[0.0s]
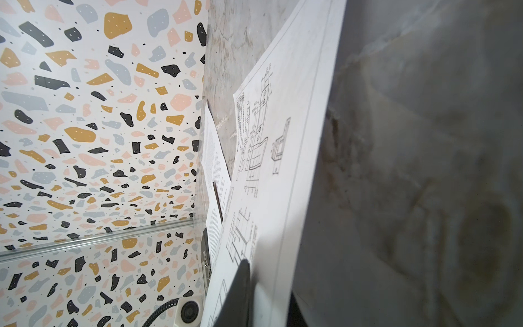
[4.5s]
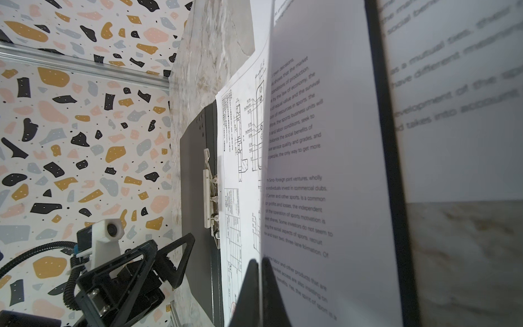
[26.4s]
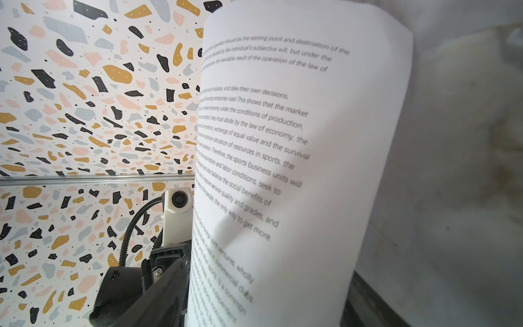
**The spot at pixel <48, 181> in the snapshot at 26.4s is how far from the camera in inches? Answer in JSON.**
{"value_in": 33.5}

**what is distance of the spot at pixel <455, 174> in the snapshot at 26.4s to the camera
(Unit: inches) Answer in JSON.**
{"value_in": 3.4}

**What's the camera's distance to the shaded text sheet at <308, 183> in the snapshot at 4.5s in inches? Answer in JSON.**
{"value_in": 5.0}

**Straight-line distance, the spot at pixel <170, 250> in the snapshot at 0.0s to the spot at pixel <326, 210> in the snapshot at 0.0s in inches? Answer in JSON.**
{"value_in": 41.3}

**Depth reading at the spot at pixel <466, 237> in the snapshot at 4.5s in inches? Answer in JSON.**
{"value_in": 2.8}

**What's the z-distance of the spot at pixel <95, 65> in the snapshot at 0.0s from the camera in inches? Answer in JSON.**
{"value_in": 16.9}

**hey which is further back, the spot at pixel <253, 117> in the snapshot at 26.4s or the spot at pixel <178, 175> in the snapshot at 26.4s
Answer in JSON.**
{"value": "spot at pixel <178, 175> in the snapshot at 26.4s"}

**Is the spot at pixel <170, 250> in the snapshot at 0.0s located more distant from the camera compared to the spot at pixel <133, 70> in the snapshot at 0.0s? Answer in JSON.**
{"value": true}

